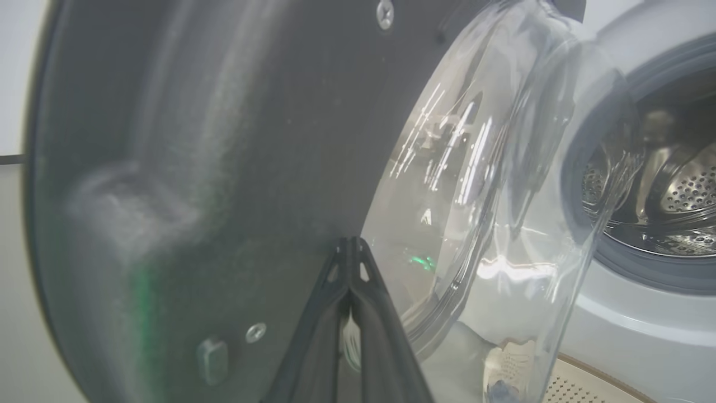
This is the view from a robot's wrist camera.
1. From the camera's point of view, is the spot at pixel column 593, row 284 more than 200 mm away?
yes
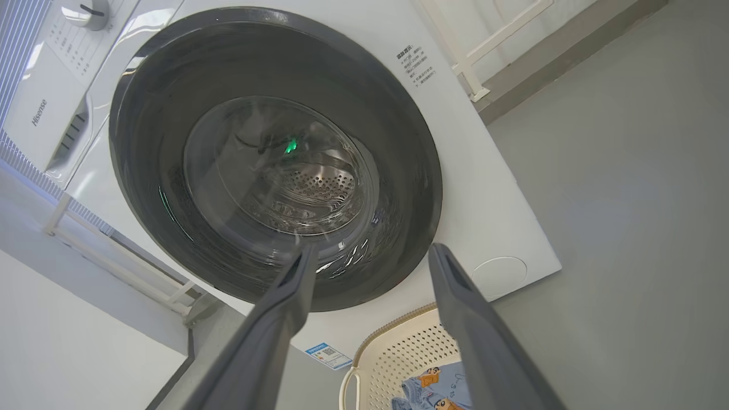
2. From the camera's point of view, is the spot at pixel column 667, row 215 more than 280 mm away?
yes
